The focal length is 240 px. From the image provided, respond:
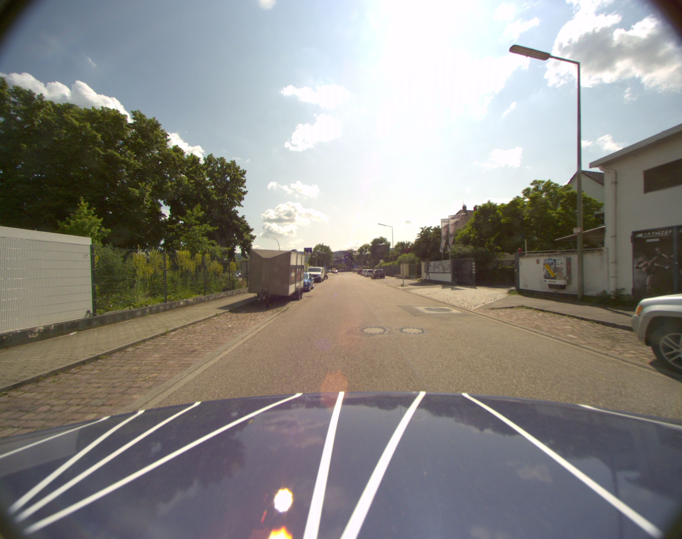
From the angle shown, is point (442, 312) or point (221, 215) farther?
point (221, 215)

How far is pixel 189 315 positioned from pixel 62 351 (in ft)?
12.5

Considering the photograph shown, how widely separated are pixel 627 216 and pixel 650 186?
858 mm

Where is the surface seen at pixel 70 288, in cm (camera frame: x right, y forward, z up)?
(-761, 671, -47)

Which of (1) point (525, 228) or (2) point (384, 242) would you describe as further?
(2) point (384, 242)

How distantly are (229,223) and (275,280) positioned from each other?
12831 mm

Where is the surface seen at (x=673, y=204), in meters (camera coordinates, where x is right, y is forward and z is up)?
(8.48, 6.13, 1.73)

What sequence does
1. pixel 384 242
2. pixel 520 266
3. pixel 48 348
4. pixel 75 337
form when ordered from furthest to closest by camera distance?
pixel 384 242 → pixel 520 266 → pixel 75 337 → pixel 48 348

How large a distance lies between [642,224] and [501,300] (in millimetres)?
5036

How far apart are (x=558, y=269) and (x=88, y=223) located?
20.8 meters

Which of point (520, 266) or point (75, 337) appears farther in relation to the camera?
point (520, 266)

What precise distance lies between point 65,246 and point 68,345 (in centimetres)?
313

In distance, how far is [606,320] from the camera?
256 inches

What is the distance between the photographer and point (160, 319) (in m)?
8.15

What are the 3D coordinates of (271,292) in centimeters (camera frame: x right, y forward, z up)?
(-322, 1088, -92)

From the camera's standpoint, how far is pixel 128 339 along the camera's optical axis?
5872 millimetres

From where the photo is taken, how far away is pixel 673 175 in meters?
6.14

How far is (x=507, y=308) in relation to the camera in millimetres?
8913

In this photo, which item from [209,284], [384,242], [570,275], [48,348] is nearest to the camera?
[48,348]

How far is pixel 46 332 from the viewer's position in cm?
615

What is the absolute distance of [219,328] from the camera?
7380mm

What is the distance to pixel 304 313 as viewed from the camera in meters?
9.96

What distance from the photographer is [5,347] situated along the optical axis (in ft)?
15.1
